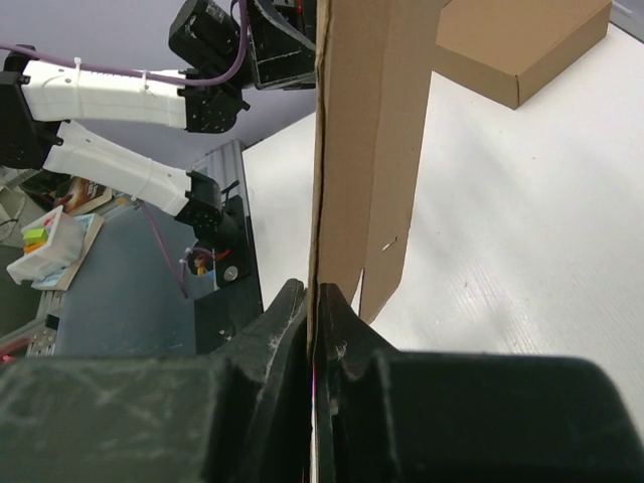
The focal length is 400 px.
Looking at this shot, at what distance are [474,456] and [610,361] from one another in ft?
1.640

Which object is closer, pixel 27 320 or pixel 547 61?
pixel 547 61

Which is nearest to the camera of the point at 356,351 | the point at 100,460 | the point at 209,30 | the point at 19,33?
the point at 100,460

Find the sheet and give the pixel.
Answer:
(367, 151)

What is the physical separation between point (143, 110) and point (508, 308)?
1.685 feet

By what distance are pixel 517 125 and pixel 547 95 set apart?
0.232 feet

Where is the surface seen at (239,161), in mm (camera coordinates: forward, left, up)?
(875, 176, 171)

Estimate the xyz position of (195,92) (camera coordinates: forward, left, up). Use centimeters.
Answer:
(47.5, 14.9, 17.7)

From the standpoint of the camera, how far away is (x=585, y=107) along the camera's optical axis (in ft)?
1.906

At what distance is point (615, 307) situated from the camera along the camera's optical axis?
0.437m

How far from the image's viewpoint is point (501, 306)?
1.605 feet

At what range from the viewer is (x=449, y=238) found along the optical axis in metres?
0.567

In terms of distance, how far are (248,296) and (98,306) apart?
15.43 inches

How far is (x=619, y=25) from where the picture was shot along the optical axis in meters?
0.629

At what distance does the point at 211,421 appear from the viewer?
0.030 metres

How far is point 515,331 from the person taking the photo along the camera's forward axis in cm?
46.8

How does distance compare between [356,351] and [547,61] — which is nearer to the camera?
[356,351]

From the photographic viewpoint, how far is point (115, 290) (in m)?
0.837
